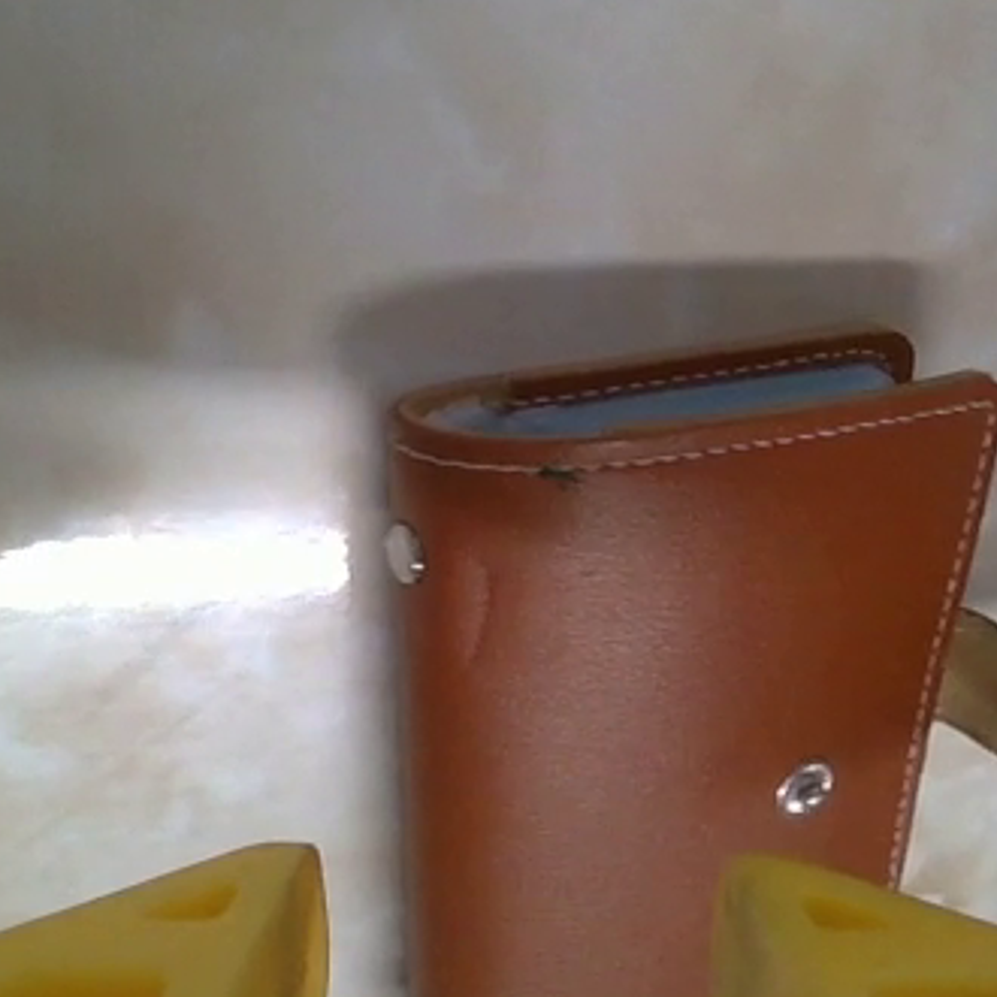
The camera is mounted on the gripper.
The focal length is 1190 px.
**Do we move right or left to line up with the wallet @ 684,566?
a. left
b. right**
b

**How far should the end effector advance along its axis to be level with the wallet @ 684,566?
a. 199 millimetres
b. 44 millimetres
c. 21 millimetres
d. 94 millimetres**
b

